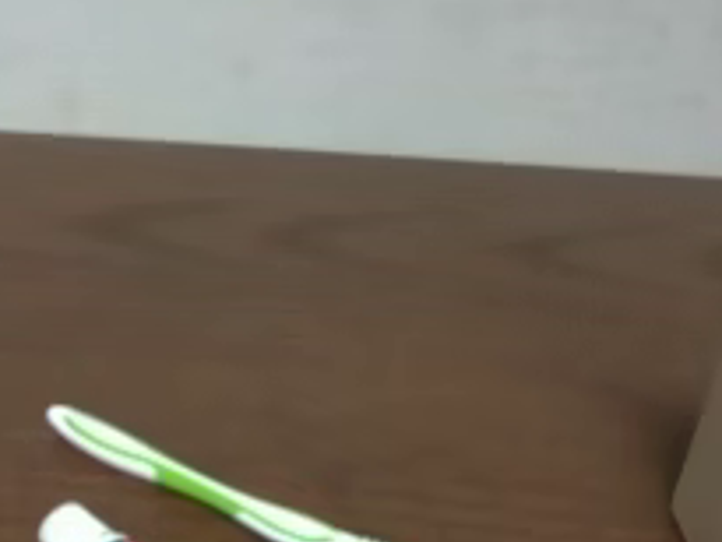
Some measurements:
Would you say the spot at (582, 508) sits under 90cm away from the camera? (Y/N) Y
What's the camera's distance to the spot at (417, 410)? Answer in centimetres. 42.7cm
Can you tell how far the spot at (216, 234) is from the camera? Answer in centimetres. 52.8cm
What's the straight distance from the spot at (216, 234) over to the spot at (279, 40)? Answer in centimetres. 12.1cm
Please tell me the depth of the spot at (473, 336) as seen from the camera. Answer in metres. 0.478m
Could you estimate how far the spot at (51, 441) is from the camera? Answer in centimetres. 38.3cm
